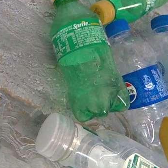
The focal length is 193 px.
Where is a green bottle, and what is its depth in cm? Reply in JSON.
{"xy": [84, 66], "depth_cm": 18.8}
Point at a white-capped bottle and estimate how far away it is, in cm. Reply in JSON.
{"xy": [96, 152], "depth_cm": 17.6}
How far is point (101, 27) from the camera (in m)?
0.207
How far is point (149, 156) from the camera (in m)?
0.183
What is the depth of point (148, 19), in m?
0.336
